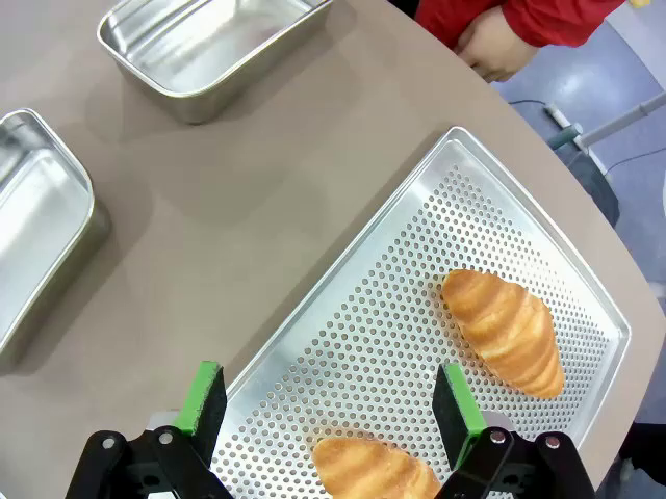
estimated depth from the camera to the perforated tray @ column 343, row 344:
26.4 centimeters.
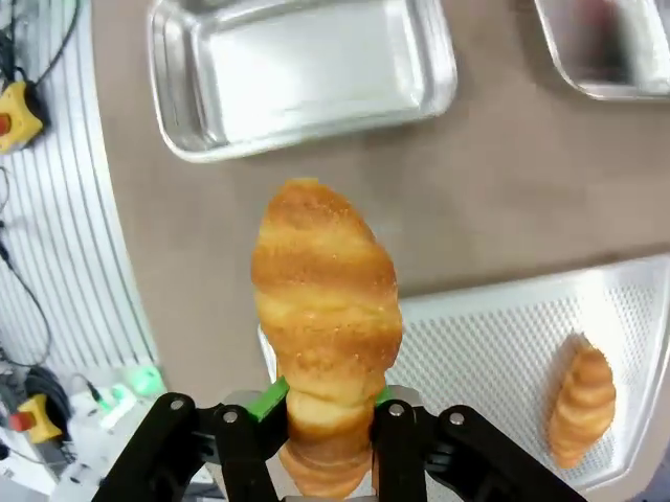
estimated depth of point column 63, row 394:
52.7 centimeters.
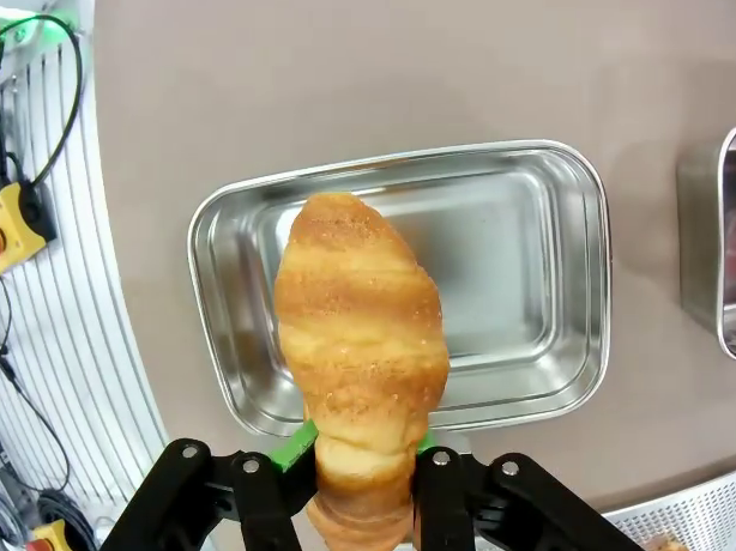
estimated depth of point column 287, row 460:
10.3 centimeters.
